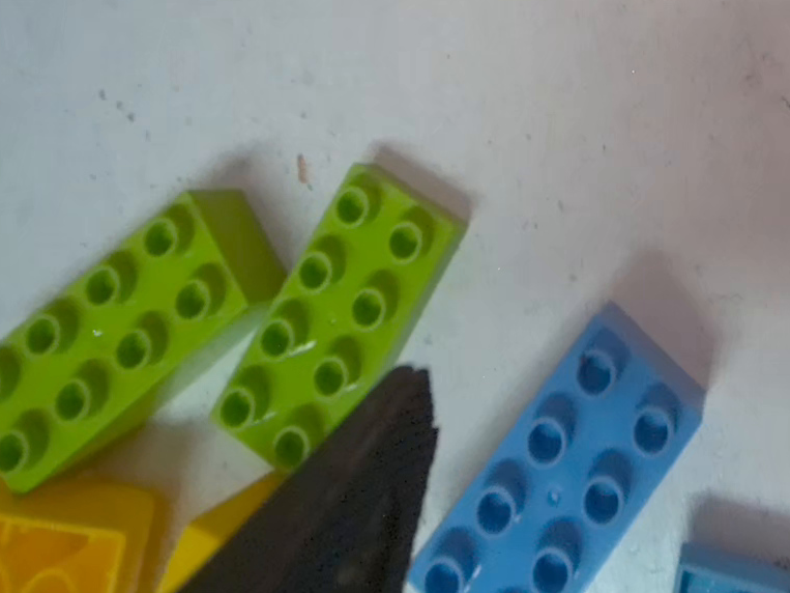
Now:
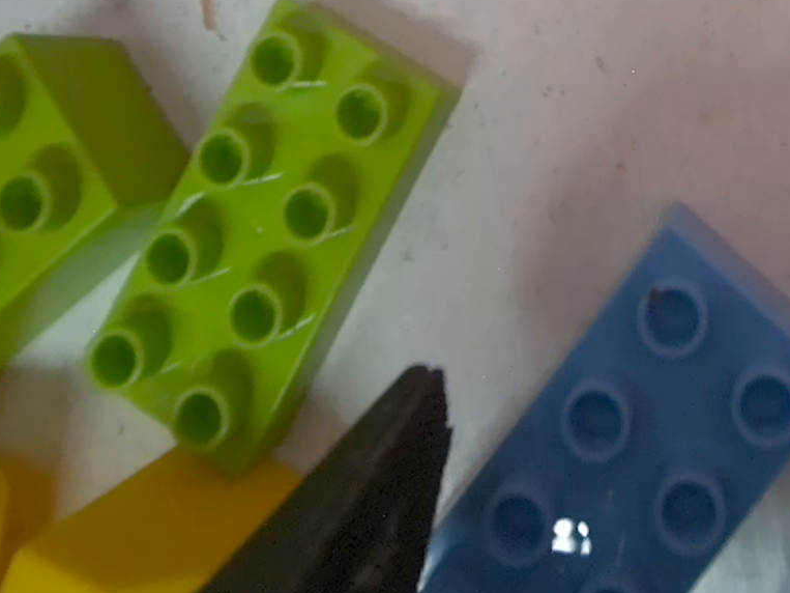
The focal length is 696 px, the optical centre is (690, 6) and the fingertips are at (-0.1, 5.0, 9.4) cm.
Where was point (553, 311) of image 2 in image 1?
[522, 377]
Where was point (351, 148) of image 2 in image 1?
[396, 265]
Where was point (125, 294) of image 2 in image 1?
[243, 364]
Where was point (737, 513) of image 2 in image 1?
[633, 505]
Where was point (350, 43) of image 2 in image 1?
[398, 193]
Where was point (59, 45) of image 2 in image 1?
[212, 195]
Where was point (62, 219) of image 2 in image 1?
[214, 311]
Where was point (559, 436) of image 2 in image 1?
[521, 454]
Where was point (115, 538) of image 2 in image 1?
[223, 526]
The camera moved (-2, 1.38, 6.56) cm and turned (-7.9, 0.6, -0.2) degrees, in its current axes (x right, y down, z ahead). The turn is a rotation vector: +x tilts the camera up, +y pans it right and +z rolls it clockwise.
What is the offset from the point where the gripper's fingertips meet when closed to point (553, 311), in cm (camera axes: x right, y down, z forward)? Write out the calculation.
Same point in image 1: (522, 377)
Lens distortion: small, but non-square pixels can throw off triangulation
Depth ~ 11.6 cm
Right of the camera ~ -2.3 cm
Down from the camera ~ 4.8 cm
Offset = (right, down, depth) - fingertips = (-2.3, 4.8, 11.6) - (-0.1, 5.0, 9.4) = (-2.2, -0.2, 2.2) cm
Is that point where the fingertips would close? no
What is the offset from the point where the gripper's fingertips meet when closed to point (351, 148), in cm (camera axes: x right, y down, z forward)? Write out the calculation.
Same point in image 1: (396, 265)
Lens distortion: small
With the camera's turn undone = (396, 265) rotated by (7.9, -0.6, 0.2) degrees = (399, 160)
Disparity in x = 399 - 351 = 48 px
Pixels from centre = 399 - 690 = -291 px
Depth = (focal length * move right - pixels from centre * move ahead) / disparity = (696 * (-2) - (-291) * 6.56) / 48 = (-1392 - (-1908.96)) / 48 = 516.96 / 48 = 10.8 cm
Right of the camera = (x - centre x) * depth / focal length = (351 - 690) * 10.8 / 696 = -5.3 cm
Down from the camera = (y - centre y) * depth / focal length = (148 - 6) * 10.8 / 696 = 2.2 cm
Offset = (right, down, depth) - fingertips = (-5.3, 2.2, 10.8) - (-0.1, 5.0, 9.4) = (-5.2, -2.8, 1.4) cm
Is that point where the fingertips would close? no
